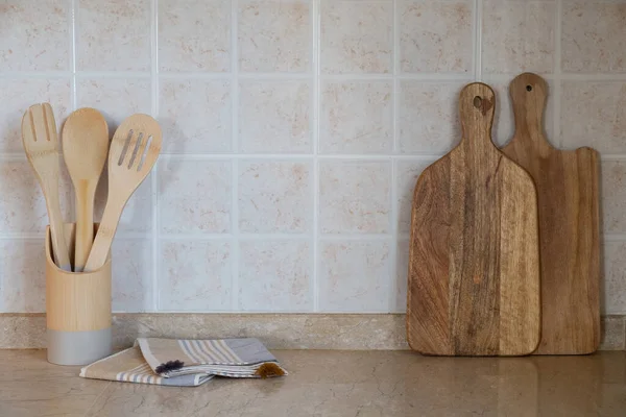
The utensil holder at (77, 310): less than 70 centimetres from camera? Nope.
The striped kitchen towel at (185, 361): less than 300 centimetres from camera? Yep.
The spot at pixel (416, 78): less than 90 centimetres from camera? Nope.
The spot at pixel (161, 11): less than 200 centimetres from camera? Yep.
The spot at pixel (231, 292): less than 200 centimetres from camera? Yep.
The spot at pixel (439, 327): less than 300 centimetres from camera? Yep.
